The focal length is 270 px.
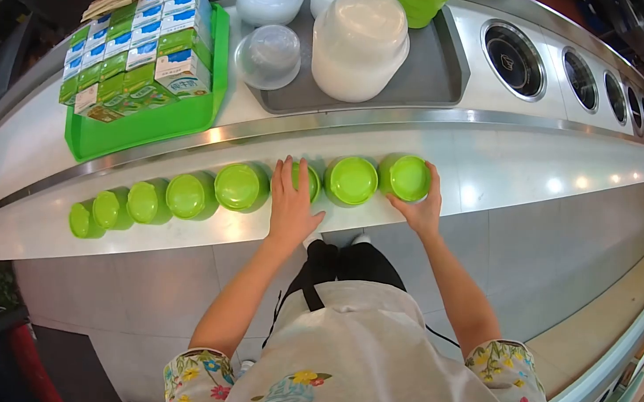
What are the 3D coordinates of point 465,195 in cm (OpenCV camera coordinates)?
(34.2, -1.6, 58.3)

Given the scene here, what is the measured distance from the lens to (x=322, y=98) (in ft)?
1.46

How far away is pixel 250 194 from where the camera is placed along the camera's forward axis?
1.659ft

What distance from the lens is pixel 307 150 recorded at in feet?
1.88

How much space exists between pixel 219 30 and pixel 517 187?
0.79 m

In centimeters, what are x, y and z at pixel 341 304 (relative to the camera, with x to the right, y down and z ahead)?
(3.2, 17.2, 42.7)

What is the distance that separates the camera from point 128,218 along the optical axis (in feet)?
1.63

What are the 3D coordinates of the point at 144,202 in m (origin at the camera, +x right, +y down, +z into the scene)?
(-0.381, -0.001, 0.494)

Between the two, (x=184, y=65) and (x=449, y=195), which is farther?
(x=449, y=195)

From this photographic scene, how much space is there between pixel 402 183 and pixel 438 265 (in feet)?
0.57

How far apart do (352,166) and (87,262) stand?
176.8 cm

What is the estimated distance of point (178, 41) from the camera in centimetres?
32.7

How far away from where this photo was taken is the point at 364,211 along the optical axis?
1.927 ft

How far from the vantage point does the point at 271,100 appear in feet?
1.46

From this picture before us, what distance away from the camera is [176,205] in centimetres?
50.6

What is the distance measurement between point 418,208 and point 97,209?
0.72m

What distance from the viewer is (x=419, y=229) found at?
1.646ft

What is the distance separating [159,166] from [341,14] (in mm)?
500

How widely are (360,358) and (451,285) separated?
22.0 cm
